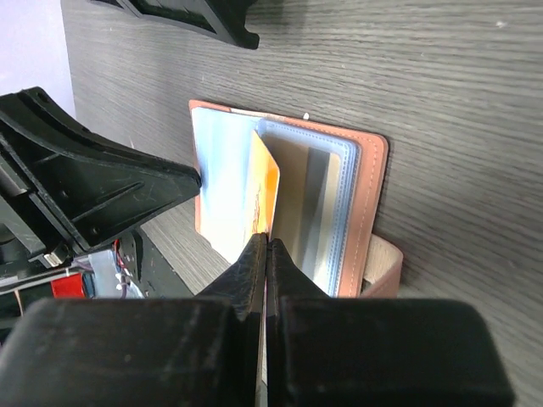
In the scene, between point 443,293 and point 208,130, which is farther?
point 208,130

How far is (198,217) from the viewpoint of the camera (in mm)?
267

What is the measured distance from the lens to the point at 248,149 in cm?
18.6

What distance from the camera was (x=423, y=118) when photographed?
114 millimetres

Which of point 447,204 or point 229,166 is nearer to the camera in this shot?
point 447,204

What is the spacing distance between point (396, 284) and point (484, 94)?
74 mm

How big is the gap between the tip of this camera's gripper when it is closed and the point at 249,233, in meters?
0.045

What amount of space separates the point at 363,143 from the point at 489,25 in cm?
5.3

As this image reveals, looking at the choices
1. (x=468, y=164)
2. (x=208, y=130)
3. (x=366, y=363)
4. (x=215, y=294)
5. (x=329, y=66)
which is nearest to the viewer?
(x=366, y=363)

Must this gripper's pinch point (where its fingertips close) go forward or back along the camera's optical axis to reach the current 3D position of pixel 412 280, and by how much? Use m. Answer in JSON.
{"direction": "back", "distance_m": 0.021}

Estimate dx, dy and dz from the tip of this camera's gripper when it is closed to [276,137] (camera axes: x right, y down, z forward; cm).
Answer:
(0.4, -5.1, 1.7)

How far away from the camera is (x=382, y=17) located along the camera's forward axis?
0.119 meters

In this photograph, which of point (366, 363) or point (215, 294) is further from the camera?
point (215, 294)

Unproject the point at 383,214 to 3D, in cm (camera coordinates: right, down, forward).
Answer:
(4.4, 0.4, 13.4)

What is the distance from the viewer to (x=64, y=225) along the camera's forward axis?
0.199m

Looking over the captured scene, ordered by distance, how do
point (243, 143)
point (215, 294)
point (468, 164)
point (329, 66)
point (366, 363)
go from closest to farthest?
point (366, 363)
point (215, 294)
point (468, 164)
point (329, 66)
point (243, 143)

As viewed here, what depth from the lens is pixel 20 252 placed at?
0.211 meters

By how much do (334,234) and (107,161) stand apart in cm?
14.2

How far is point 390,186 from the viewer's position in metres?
0.129

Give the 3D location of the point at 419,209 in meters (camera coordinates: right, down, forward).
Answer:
(0.054, 0.002, 0.121)

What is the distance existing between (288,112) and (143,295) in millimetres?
371

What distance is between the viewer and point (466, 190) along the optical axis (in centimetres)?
10.7

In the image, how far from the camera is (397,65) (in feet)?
0.386

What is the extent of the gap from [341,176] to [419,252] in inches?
1.66

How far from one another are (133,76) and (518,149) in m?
0.334

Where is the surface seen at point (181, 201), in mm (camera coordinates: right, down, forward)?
(-62, -1, 226)

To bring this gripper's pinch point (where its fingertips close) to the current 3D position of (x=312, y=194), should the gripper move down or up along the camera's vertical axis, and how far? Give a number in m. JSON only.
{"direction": "up", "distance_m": 0.022}
